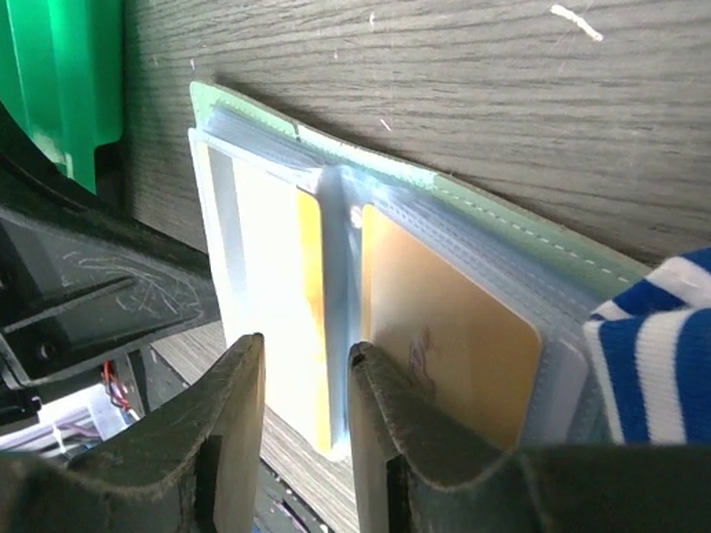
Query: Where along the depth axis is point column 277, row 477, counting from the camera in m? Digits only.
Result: 0.262
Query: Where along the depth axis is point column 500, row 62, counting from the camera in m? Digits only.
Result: 0.104
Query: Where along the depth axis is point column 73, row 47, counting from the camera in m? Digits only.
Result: 0.206
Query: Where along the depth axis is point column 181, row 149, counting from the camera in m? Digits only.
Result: 0.235
